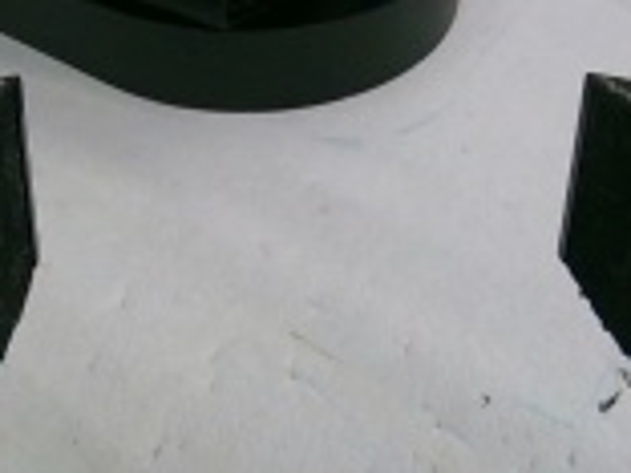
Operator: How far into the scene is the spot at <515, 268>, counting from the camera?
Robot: 22.9cm.
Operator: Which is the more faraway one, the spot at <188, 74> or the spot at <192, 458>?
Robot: The spot at <188, 74>.
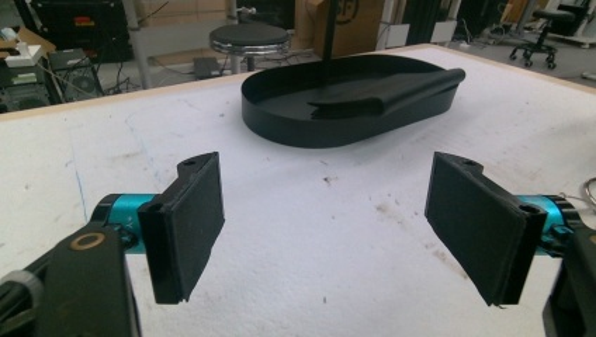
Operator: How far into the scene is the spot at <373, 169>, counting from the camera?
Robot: 27.4cm.
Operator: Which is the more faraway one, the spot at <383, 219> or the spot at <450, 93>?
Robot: The spot at <450, 93>.
